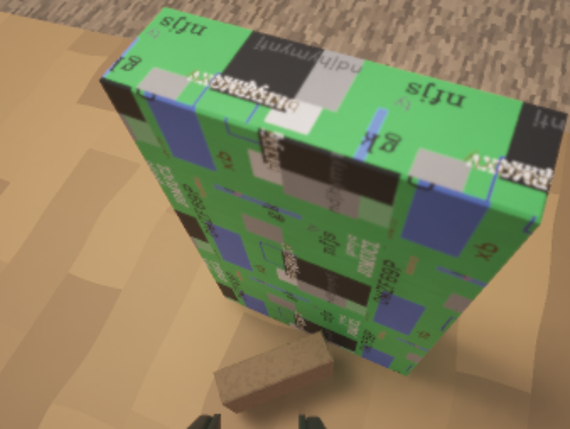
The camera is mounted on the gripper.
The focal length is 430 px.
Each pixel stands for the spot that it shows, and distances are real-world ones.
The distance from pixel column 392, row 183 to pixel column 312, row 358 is 119 millimetres.
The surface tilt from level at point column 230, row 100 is 0°.
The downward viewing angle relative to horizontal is 58°.
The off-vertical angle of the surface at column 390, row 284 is 0°.
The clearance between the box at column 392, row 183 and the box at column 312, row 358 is 5 millimetres.
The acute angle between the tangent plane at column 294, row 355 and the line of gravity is 90°.
